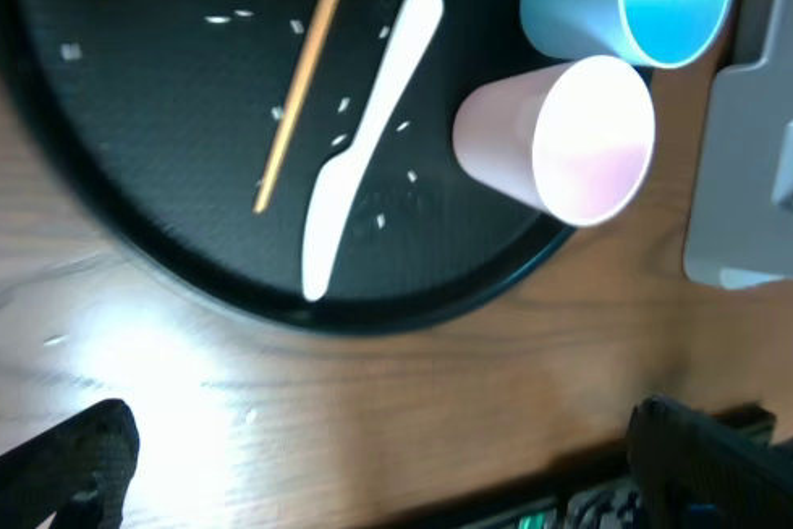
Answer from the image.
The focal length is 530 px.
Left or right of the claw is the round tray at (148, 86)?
left
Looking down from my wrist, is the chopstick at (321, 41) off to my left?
yep
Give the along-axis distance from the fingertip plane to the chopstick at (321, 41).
approx. 20.4 cm
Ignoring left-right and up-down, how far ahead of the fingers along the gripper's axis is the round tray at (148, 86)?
approx. 16.6 cm
